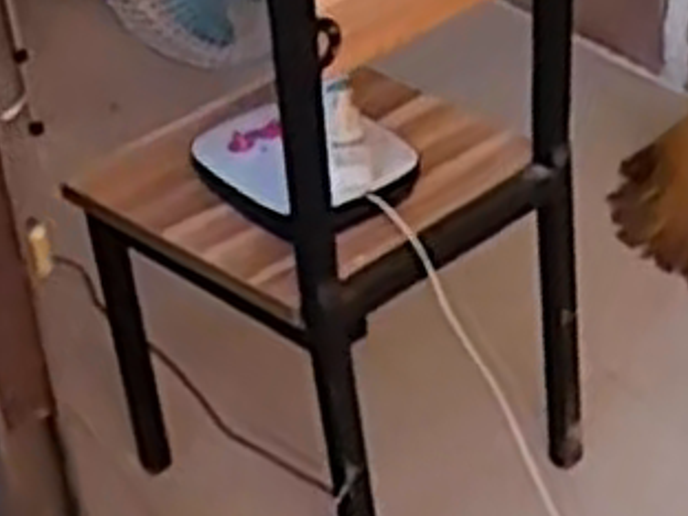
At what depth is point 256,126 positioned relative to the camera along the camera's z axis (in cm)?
155.9

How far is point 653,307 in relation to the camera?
6.605ft

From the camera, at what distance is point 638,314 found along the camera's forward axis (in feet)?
6.586

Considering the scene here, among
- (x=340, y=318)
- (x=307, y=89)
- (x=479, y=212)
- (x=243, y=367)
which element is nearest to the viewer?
(x=307, y=89)

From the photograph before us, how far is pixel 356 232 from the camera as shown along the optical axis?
56.71 inches

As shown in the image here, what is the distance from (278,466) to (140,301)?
248 millimetres

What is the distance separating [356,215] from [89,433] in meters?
0.591

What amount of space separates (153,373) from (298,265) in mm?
465

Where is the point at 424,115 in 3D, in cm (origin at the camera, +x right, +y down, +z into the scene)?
(8.8, -15.6, 165.5)

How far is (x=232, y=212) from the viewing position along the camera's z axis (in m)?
1.560

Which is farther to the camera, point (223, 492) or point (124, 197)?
point (223, 492)

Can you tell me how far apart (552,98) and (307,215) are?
331 millimetres

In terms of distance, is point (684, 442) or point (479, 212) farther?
point (684, 442)

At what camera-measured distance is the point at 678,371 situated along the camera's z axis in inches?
75.10

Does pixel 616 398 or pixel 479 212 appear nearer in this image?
pixel 479 212

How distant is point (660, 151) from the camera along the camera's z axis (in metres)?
2.187

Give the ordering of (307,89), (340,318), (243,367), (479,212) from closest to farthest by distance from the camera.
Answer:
(307,89)
(340,318)
(479,212)
(243,367)

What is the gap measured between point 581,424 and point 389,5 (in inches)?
27.57

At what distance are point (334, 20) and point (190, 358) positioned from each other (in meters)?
0.665

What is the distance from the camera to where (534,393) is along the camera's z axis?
1708 mm

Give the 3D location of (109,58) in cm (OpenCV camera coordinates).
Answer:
(-37.6, -32.0, 242.8)

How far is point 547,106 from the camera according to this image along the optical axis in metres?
1.534

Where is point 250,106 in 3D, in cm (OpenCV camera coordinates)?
(-9.8, -15.8, 158.1)
